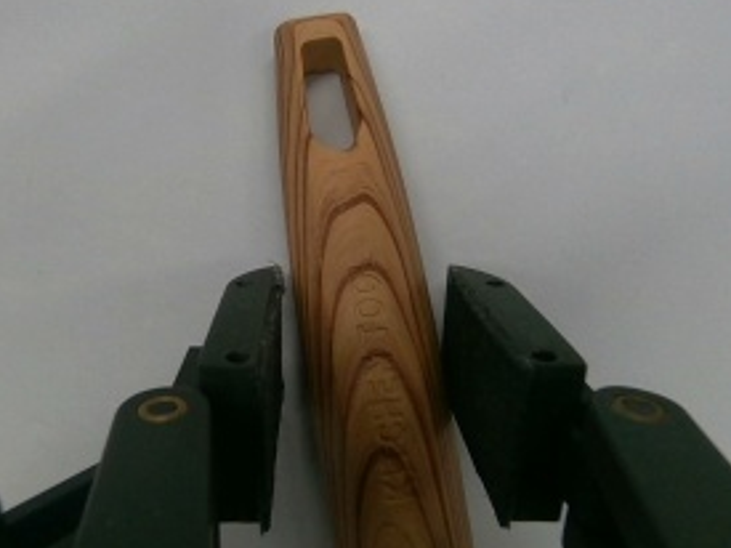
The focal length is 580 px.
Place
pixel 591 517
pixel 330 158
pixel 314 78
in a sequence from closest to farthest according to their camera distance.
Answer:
1. pixel 591 517
2. pixel 330 158
3. pixel 314 78

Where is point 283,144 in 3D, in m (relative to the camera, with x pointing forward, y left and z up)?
(0.107, 0.016, 0.024)

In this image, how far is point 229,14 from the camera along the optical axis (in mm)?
115

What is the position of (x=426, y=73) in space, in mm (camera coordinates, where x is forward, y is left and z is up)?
(117, -12, 40)

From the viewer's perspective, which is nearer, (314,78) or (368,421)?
(368,421)

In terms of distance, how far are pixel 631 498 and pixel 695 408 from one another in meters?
0.07

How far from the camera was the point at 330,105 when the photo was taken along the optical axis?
0.11m

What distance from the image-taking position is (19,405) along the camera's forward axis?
10.2cm

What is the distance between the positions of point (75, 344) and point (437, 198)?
0.245 ft

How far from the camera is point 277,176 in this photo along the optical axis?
11.1cm

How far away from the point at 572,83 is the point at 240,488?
9.9cm

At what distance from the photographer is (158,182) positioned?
0.358ft

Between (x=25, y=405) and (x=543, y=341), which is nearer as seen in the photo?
(x=543, y=341)

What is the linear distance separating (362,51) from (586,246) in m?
0.06

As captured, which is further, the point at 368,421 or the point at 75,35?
the point at 75,35

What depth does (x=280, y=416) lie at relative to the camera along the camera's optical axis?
88 mm

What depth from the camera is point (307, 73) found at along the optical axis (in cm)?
11.4

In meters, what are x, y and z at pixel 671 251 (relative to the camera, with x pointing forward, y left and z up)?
(0.117, -0.058, 0.004)

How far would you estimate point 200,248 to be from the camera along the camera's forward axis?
0.11 m

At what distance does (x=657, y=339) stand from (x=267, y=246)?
7.6 centimetres

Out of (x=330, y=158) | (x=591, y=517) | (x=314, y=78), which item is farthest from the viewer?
(x=314, y=78)

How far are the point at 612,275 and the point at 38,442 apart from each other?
4.46 inches

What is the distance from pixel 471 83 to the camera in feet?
0.39
